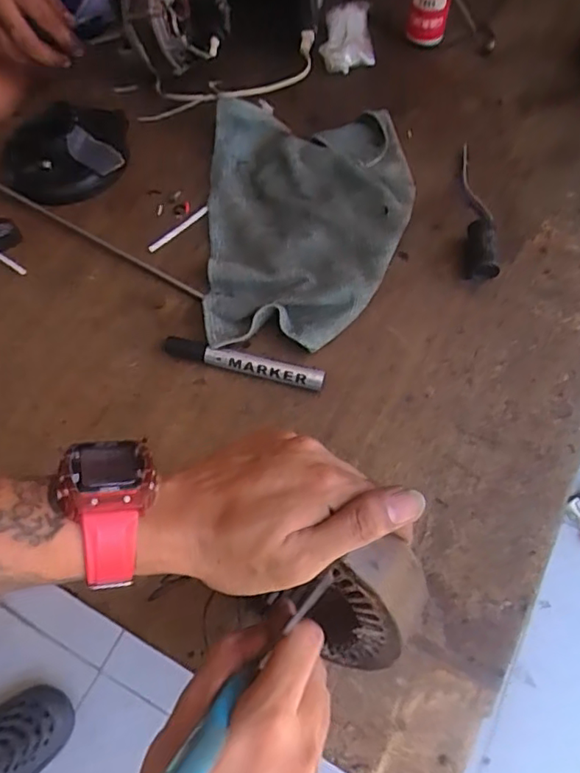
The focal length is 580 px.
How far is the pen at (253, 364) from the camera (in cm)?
46.9
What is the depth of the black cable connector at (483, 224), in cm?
53.5
